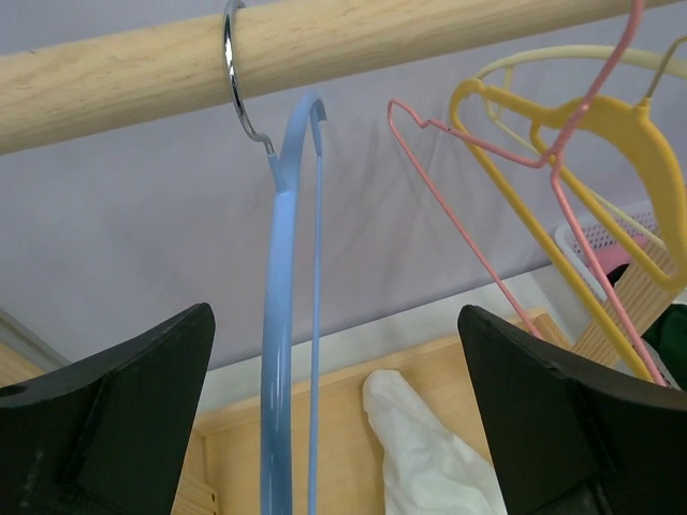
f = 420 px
<question>How far away from the viewer does the spot at pixel (x=385, y=431) sit?</question>
<answer>53.6 centimeters</answer>
<question>How much is the distance from the spot at pixel (x=185, y=414) to the spot at pixel (x=385, y=431)?</question>
<answer>46.2 centimeters</answer>
<question>The spot at pixel (x=435, y=75) vs the spot at pixel (x=185, y=414), which is nearer the lens?</question>
<answer>The spot at pixel (x=185, y=414)</answer>
